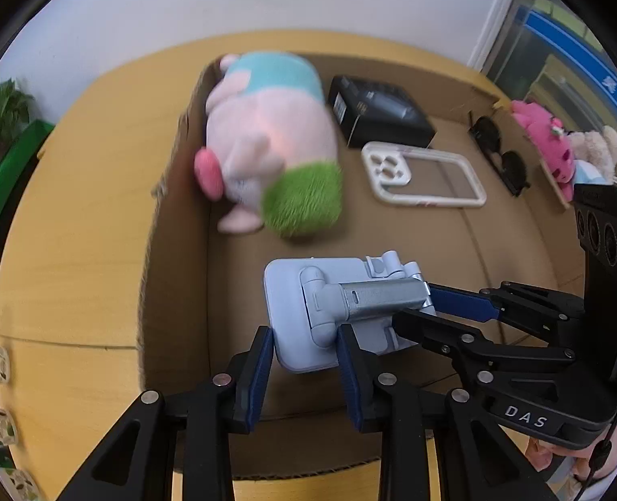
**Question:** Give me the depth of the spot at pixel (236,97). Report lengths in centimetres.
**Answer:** Approximately 14.8 cm.

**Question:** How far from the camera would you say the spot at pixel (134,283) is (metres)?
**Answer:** It's roughly 0.180 m from the lens.

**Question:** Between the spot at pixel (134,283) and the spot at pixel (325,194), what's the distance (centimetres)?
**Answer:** Roughly 17.8 cm in a straight line.

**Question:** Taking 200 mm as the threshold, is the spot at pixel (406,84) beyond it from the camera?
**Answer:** yes

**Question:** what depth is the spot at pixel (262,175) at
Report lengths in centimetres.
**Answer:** The spot at pixel (262,175) sits about 14.6 cm away.

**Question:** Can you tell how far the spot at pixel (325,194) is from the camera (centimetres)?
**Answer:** 15.8 cm, roughly.

